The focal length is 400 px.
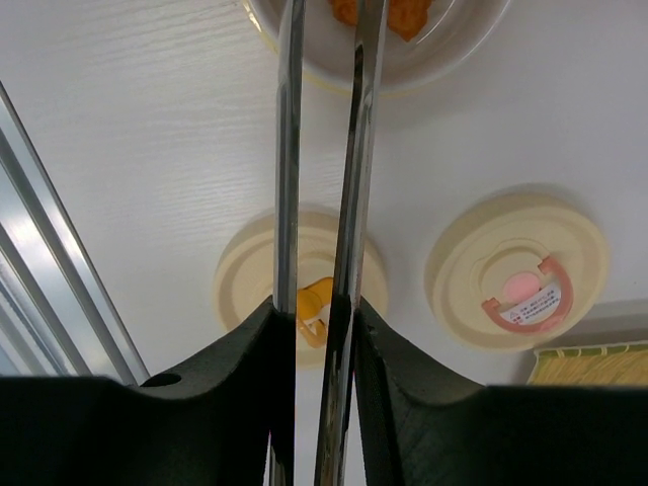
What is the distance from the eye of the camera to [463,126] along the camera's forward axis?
224 mm

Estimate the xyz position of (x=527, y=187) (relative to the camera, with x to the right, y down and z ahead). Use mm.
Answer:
(126, -36, 244)

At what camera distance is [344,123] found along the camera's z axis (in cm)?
22.2

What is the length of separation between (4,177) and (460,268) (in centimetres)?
28.0

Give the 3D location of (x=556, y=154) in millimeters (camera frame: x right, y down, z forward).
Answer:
(139, -55, 234)

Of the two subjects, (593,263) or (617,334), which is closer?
(593,263)

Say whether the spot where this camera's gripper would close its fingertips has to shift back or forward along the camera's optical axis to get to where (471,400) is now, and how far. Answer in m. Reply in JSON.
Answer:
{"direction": "back", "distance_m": 0.112}

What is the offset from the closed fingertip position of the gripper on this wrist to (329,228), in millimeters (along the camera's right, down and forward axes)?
(7, -31, 91)

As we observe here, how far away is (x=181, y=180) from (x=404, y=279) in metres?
0.158

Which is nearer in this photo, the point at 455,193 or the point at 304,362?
the point at 455,193

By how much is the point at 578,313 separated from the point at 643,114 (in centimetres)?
13.0

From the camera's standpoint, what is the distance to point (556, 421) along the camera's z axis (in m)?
0.032

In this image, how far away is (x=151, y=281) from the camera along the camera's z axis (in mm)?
267

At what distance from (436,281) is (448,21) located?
0.486ft

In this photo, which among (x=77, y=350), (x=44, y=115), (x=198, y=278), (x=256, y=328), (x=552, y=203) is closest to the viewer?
(x=256, y=328)

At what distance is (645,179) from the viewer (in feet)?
0.800

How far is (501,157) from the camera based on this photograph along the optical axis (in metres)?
0.234

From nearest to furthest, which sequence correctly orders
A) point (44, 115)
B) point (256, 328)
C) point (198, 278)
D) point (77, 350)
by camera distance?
point (256, 328)
point (44, 115)
point (198, 278)
point (77, 350)

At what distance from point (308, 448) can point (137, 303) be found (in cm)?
20.1

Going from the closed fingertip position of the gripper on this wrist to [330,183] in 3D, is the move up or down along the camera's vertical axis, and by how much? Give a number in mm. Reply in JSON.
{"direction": "up", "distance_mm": 58}

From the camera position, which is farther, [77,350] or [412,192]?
[77,350]

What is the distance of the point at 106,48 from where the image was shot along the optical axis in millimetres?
200

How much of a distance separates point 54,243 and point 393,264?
22.0cm

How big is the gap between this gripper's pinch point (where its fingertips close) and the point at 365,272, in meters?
0.107

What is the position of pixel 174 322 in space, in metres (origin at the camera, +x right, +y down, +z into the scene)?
(-0.107, 0.055, 0.284)

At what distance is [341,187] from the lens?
24.0 cm

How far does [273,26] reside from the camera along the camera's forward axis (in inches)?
5.99
